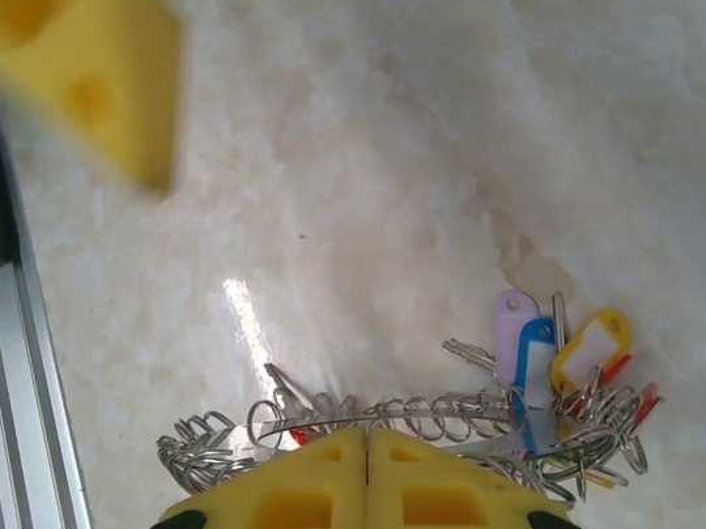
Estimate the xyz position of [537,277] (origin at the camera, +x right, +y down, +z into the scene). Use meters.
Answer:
(0.090, 0.006, 0.248)

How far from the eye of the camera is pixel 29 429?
31.8 centimetres

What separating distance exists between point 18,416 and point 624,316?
13.84 inches

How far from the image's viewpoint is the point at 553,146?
0.848 ft

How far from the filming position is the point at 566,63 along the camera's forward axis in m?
0.265

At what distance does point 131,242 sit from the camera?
1.061 ft

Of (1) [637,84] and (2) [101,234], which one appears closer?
(1) [637,84]

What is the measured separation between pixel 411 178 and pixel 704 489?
0.195 metres

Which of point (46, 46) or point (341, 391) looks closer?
point (46, 46)

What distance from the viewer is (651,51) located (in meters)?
0.253

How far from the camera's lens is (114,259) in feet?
1.065

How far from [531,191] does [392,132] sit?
8.3cm

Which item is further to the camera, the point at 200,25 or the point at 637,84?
the point at 200,25

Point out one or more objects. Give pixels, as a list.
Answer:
- band (391, 410)

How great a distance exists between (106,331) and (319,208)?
15.2 centimetres

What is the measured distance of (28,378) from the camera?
32.6cm

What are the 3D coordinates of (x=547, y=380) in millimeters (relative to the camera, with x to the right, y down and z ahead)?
(89, 53, 233)

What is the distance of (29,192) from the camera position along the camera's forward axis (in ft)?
1.174
